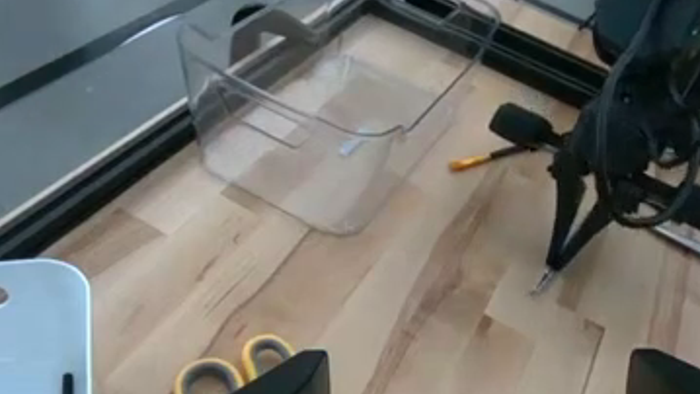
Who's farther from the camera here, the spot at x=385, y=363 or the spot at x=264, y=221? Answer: the spot at x=264, y=221
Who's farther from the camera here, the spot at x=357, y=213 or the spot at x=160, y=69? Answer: the spot at x=160, y=69
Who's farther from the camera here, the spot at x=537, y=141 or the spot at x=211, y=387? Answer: the spot at x=537, y=141
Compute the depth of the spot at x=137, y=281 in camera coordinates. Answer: 16.9 inches
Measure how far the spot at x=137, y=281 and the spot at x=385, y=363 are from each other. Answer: 6.8 inches
